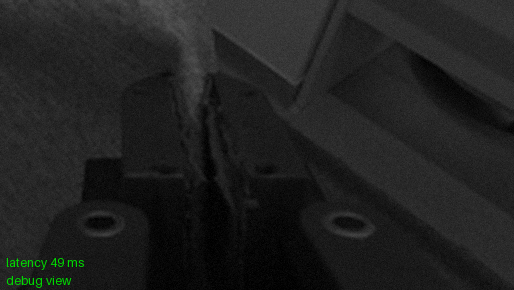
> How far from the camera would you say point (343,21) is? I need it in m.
1.53 meters
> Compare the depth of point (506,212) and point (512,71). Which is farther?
Point (506,212)
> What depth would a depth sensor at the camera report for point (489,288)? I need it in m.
1.45 meters
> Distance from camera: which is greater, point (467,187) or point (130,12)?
Point (467,187)
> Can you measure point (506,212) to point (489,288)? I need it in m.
0.25 meters
